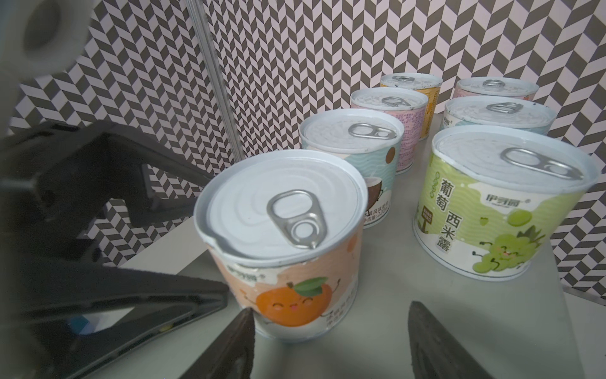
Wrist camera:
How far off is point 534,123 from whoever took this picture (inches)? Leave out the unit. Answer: 5.8
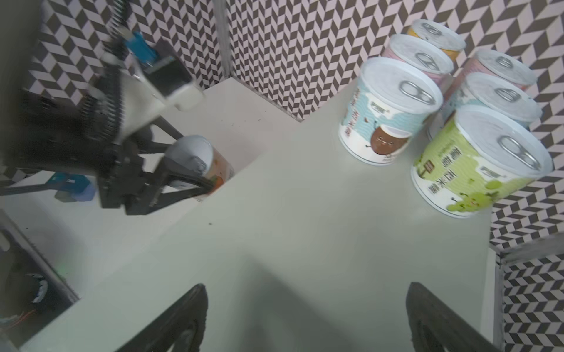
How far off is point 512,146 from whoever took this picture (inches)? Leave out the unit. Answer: 5.8
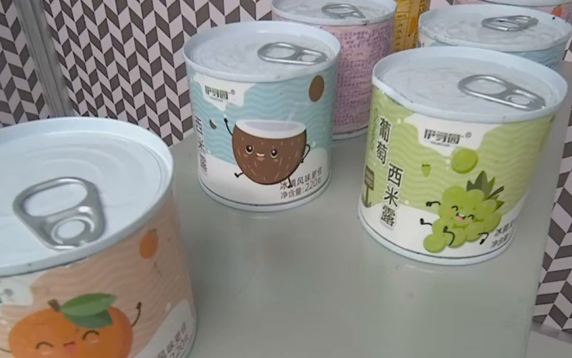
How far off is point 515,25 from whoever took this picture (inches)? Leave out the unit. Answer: 9.9
